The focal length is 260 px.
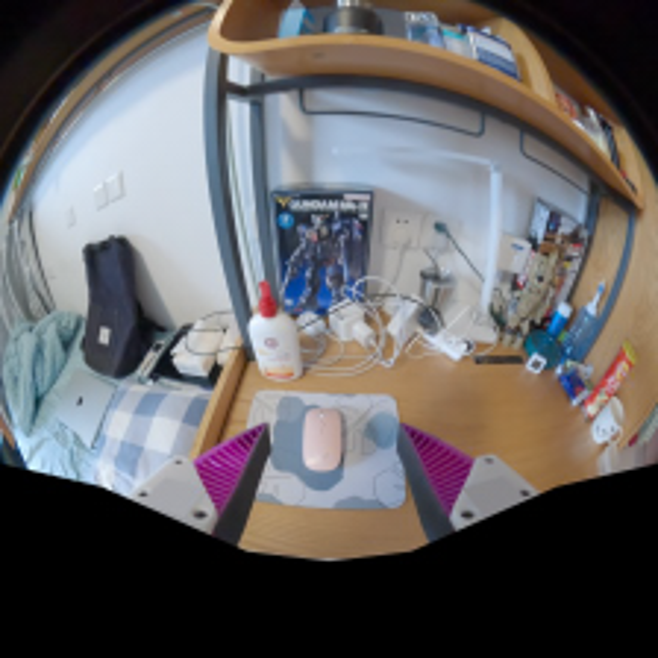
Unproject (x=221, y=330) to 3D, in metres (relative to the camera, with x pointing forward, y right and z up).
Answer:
(0.653, -0.291, -0.006)

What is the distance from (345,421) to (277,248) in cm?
36.8

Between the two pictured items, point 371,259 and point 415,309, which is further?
point 371,259

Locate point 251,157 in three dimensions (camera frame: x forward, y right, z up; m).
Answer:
(0.414, -0.157, 0.343)

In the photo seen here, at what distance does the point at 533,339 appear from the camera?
0.513m

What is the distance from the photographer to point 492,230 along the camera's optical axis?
1.440ft

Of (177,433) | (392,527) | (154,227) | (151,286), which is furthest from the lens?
(151,286)

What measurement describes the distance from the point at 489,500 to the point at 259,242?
1.943 ft

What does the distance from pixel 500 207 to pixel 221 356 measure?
0.735m

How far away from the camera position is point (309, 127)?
405 mm

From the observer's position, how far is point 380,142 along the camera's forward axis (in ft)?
1.364

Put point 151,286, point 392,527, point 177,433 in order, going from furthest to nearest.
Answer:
point 151,286 > point 177,433 > point 392,527

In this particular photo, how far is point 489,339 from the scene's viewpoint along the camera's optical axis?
543 mm

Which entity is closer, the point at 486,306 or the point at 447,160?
the point at 447,160

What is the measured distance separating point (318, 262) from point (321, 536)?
0.505 meters

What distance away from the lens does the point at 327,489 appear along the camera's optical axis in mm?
332

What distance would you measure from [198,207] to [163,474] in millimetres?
659

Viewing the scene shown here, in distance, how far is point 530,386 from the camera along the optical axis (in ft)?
1.461

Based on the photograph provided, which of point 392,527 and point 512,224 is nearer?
point 392,527

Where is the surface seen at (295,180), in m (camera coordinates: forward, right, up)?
(0.488, -0.074, 0.319)

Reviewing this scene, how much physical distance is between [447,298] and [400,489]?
417 mm

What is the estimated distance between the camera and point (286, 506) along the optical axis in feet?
1.017

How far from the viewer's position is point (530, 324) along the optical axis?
0.555 metres
